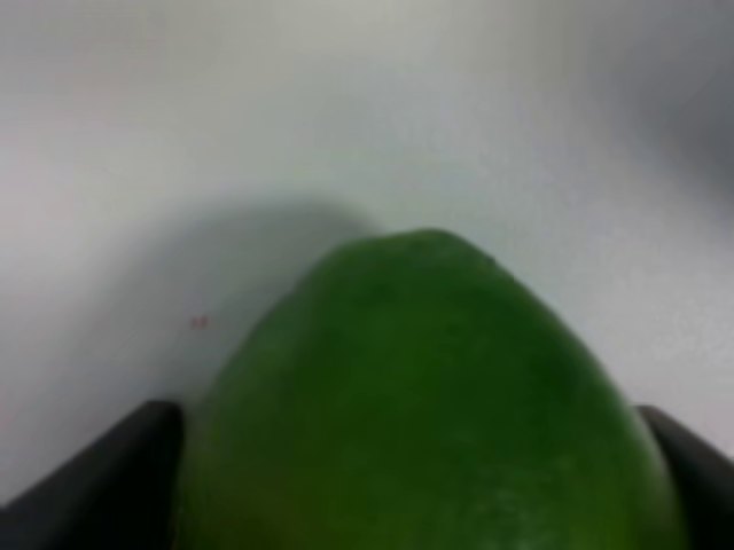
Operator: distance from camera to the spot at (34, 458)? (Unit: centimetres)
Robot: ~11.8 centimetres
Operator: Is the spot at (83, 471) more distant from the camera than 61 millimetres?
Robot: yes
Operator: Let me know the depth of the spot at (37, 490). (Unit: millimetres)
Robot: ~90 millimetres
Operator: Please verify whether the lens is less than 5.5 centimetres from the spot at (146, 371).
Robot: no
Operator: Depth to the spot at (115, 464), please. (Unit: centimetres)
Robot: ~9.7 centimetres
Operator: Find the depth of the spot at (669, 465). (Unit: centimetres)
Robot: ~10.1 centimetres
